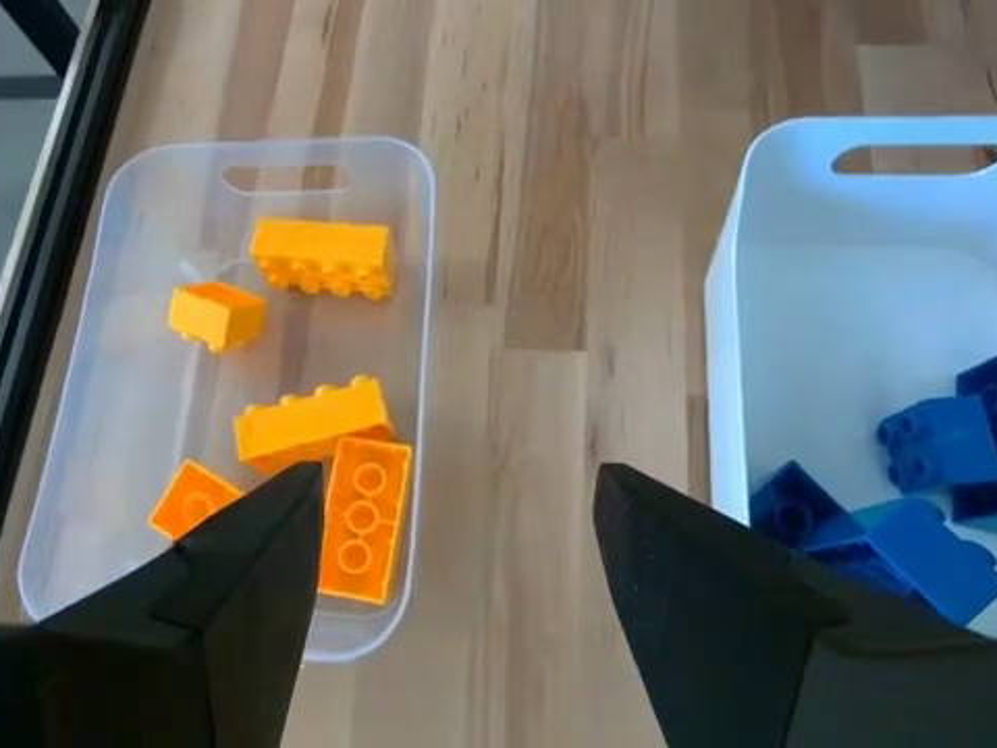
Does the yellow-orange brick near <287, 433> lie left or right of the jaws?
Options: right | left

left

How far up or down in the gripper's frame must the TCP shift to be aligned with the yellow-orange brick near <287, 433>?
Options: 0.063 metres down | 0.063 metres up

0.063 metres down

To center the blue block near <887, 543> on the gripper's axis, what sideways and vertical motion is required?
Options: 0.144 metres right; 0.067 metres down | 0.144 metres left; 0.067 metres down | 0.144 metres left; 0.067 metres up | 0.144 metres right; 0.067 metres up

0.144 metres right; 0.067 metres down

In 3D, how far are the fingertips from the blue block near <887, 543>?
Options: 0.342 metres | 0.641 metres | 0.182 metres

0.182 metres

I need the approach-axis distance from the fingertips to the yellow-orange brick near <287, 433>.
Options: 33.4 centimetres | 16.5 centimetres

16.5 centimetres

